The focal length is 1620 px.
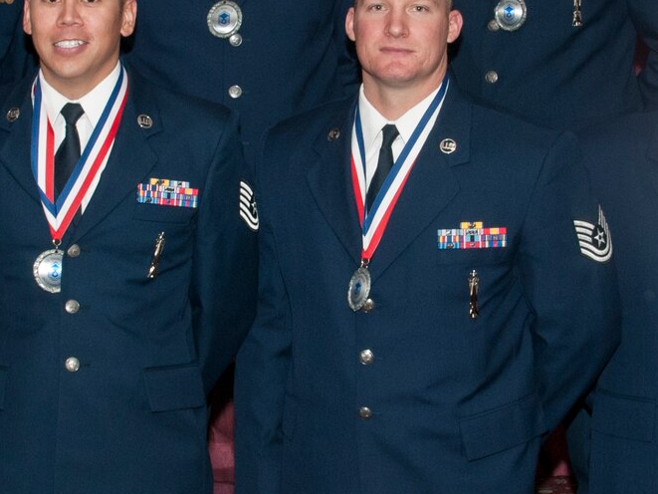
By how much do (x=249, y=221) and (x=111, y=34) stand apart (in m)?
0.47

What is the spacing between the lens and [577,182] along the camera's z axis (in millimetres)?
3146

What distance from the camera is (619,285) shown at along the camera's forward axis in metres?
3.28

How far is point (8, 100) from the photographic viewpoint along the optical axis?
324cm

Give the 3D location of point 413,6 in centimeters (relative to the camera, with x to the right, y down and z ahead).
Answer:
(16, -47, 312)

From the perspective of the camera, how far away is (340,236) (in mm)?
3076

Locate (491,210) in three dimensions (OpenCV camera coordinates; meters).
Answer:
(0.31, -0.07, 3.06)

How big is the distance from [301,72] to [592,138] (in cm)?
77

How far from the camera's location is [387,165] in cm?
311

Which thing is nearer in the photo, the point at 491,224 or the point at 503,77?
the point at 491,224

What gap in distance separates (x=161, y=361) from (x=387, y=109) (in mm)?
660

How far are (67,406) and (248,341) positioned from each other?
38cm

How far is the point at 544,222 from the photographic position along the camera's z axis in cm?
308

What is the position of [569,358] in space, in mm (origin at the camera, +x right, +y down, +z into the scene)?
(461, 211, 3135)

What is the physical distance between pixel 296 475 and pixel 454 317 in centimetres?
43

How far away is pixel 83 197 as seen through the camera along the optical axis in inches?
123

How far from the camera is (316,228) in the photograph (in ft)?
10.2

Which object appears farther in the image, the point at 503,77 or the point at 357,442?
the point at 503,77

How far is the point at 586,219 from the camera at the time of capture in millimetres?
3144

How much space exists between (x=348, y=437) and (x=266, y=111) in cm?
102
